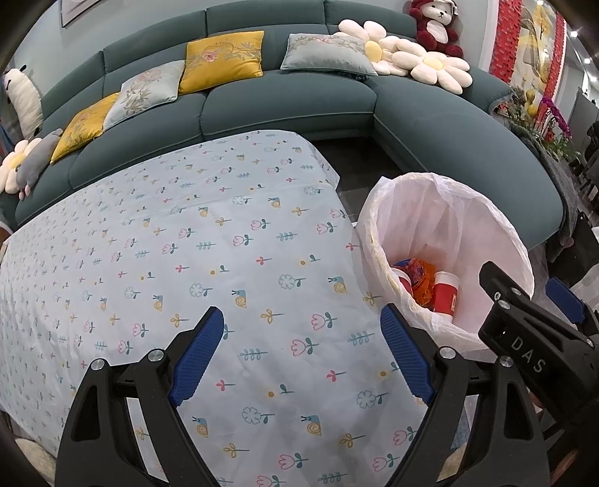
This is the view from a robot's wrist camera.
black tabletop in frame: no
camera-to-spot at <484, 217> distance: 0.268 m
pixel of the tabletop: <180, 240>
